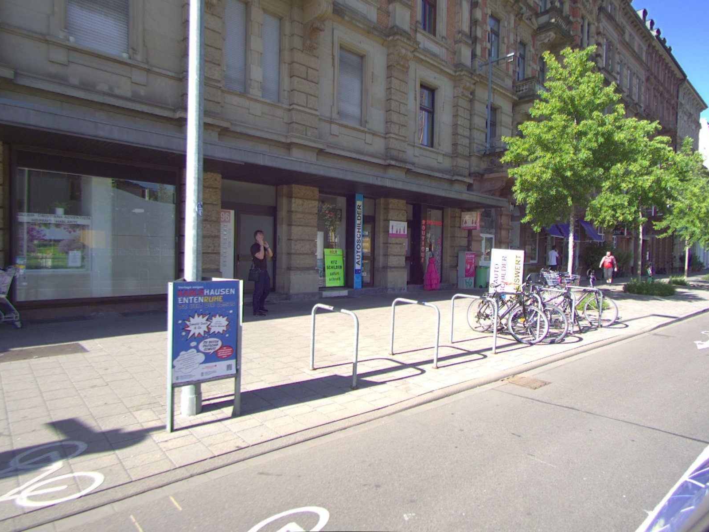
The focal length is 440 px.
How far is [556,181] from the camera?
548 inches

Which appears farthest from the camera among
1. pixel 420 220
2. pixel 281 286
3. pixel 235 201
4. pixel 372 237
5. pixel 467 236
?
pixel 467 236

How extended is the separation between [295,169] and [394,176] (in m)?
5.47

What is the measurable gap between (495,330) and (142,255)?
7.47 m

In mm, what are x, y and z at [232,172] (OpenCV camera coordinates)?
(-2939, -2165, 10555)

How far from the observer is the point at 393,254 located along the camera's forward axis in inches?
583

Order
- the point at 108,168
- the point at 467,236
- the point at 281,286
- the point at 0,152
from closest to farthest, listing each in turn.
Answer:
1. the point at 0,152
2. the point at 108,168
3. the point at 281,286
4. the point at 467,236

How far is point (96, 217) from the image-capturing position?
28.5 ft

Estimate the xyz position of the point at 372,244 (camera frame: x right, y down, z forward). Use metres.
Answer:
(0.62, -0.70, 14.96)

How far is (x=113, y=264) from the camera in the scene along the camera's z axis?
29.2 feet

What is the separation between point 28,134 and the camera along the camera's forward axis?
7.24 metres

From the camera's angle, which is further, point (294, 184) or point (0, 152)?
point (294, 184)

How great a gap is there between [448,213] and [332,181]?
7.34 m

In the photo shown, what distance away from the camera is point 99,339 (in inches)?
263

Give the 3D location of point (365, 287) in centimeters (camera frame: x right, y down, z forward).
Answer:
(37, 65, 1412)

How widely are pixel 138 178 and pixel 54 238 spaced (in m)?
1.92

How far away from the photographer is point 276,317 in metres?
9.20

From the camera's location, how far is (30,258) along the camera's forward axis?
8160mm

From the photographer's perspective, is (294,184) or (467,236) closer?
(294,184)

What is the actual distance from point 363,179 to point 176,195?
15.0ft

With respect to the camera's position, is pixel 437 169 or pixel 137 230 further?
pixel 437 169

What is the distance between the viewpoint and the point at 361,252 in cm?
1401

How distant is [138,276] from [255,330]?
3255mm
